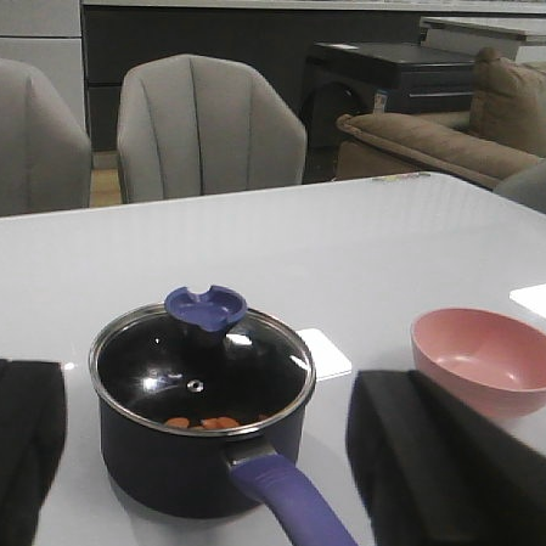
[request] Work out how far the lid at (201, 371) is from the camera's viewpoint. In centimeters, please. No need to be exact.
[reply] about 43 cm
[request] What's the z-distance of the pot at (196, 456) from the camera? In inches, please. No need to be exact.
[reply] about 15 in
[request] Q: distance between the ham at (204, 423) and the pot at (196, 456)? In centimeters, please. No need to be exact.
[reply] about 2 cm
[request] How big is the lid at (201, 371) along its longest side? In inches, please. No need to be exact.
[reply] about 7 in
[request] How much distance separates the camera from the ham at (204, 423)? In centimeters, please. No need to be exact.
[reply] about 40 cm
